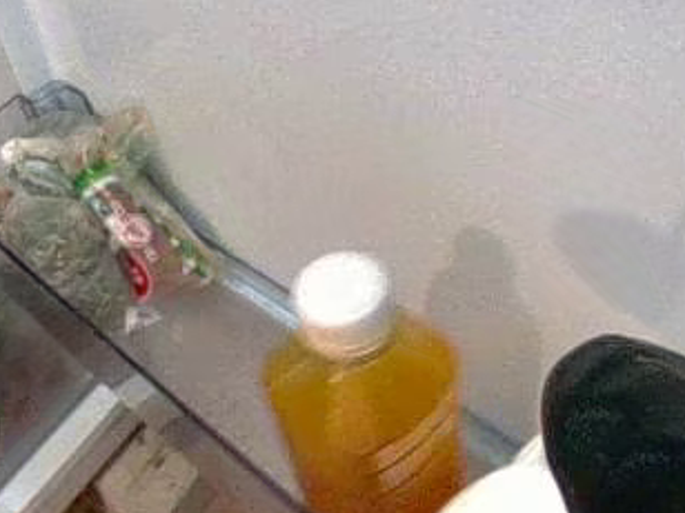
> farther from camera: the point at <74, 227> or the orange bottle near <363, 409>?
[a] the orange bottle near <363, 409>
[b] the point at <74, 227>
b
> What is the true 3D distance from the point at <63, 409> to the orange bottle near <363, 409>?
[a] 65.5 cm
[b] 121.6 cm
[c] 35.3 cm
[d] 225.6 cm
a
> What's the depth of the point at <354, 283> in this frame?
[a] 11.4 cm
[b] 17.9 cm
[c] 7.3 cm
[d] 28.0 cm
d
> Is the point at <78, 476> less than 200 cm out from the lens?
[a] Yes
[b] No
a
